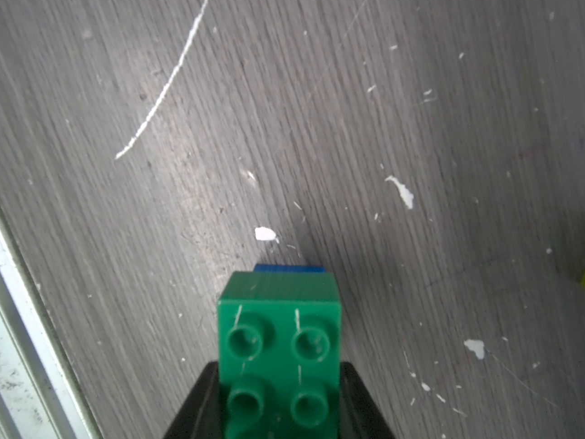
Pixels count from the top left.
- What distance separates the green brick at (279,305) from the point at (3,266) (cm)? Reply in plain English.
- Straight-line distance, the green brick at (279,305) to the point at (3,266): 15.1 centimetres.
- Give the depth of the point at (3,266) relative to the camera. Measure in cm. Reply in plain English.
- The point at (3,266) sits 14.5 centimetres from the camera.
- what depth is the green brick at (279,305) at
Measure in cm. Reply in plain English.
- The range from the camera to the green brick at (279,305) is 7.8 centimetres.
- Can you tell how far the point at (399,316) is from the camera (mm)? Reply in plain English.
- Along the camera's viewing axis, the point at (399,316) is 139 millimetres out.
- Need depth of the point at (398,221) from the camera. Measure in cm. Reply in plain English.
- The camera sees the point at (398,221) at a depth of 13.0 centimetres.
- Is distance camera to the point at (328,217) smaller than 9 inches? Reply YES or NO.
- YES.
